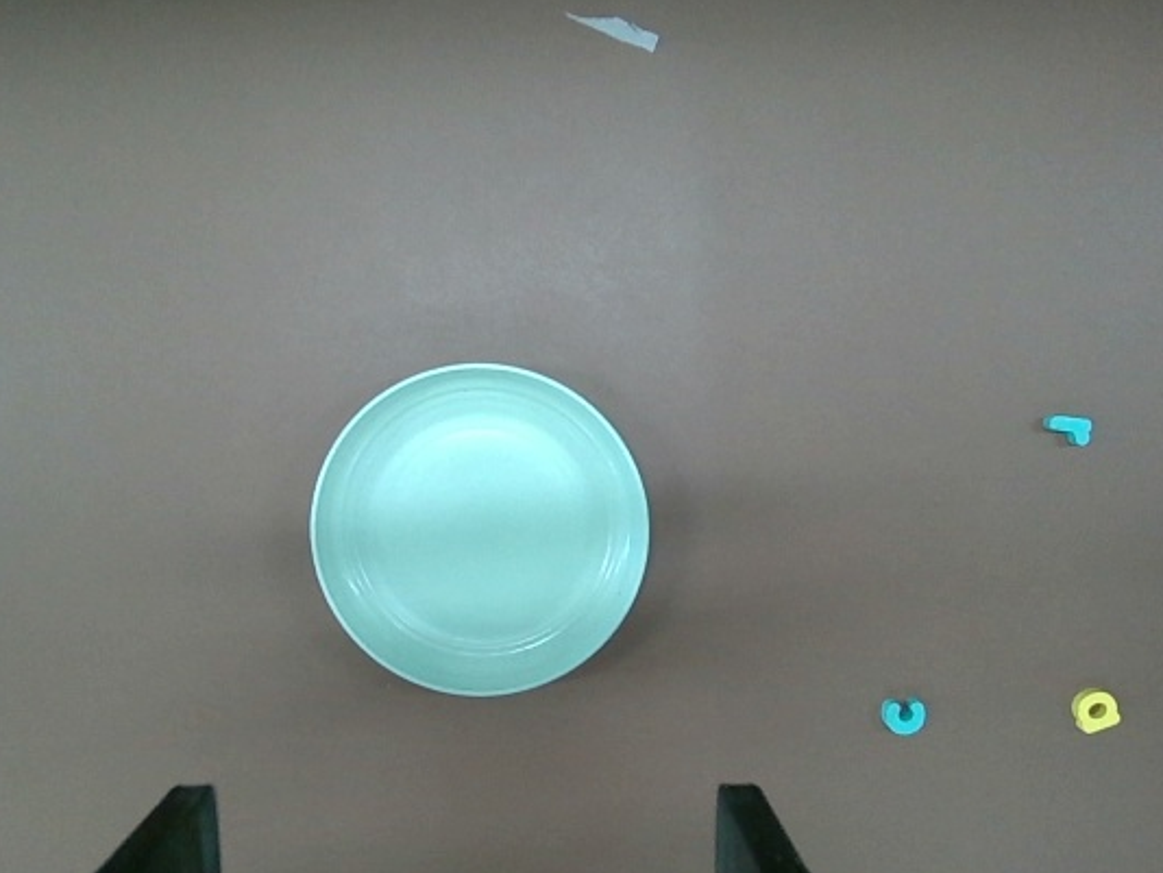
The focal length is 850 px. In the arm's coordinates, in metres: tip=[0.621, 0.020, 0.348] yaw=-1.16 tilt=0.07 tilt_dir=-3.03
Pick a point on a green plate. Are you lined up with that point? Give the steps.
Green plate: at (480, 530)
Where the gripper would land: (518, 497)
Error right in the image ≈ -0.023 m
Error up in the image ≈ -0.020 m
Image right, in the arm's axes = (cos(yaw), sin(yaw)) = (cos(-1.16), sin(-1.16)) = (0.399, -0.917)
Image up, in the arm's axes = (-sin(yaw), cos(yaw)) = (0.917, 0.399)
Move = error right · image right + error up · image up = -0.023 · (0.399, -0.917) + (-0.020) · (0.917, 0.399) = (-0.028, 0.013) m
New position = tip + move = (0.621, 0.020) + (-0.028, 0.013) = (0.593, 0.033) m
Distance to move = √((-0.028)² + 0.013²) = 0.031 m
Lined up (within 0.02 m)? 0.031 ≥ 0.02, so no
